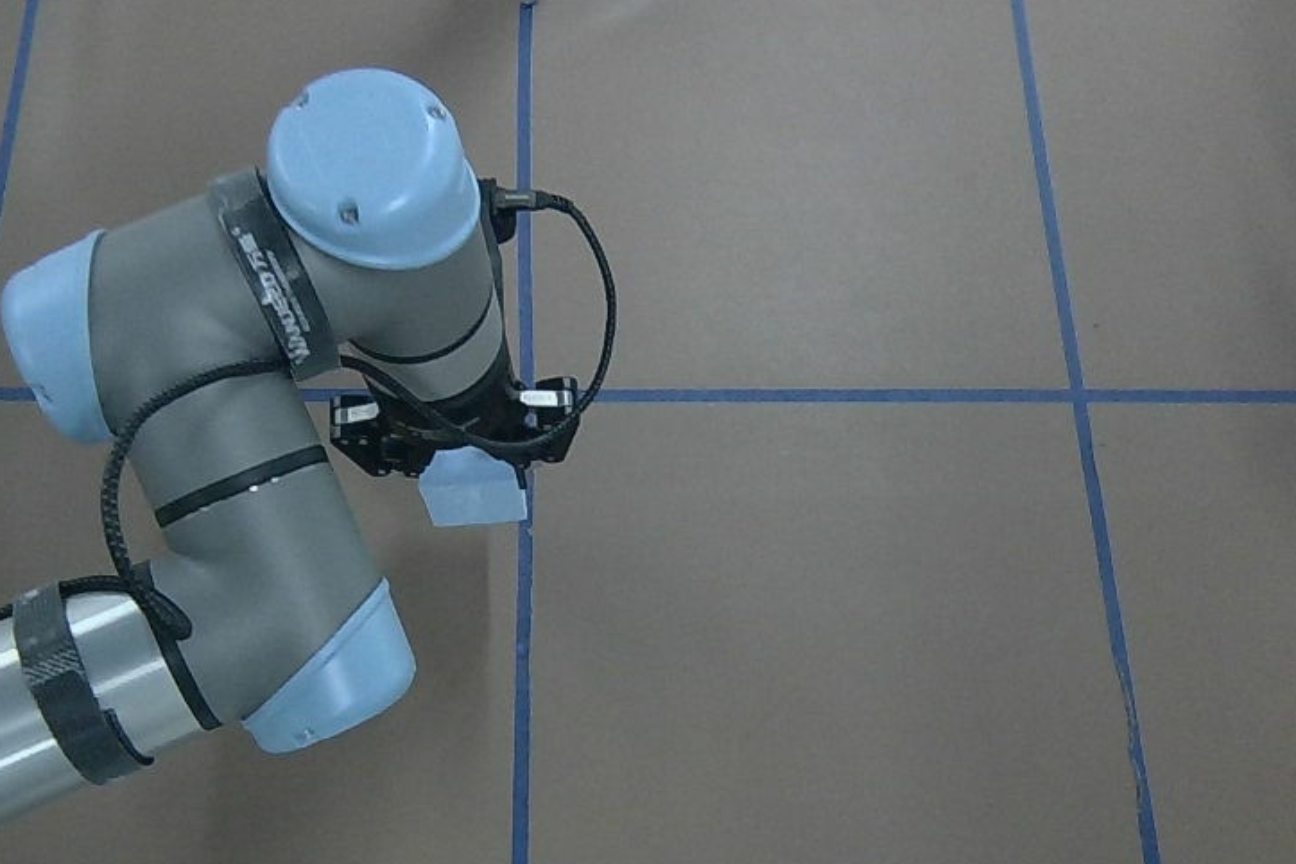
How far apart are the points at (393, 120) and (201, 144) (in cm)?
56.7
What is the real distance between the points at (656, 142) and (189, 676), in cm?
65.0
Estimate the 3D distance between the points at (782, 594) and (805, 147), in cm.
36.9
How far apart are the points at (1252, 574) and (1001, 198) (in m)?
0.34
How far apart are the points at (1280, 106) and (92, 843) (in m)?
1.04
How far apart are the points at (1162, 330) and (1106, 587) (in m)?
0.21
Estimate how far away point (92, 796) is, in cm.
79.5
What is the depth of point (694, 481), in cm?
87.9
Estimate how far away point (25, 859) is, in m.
0.78
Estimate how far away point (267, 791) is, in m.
0.80
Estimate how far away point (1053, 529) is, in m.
0.86
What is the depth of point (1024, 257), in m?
0.94
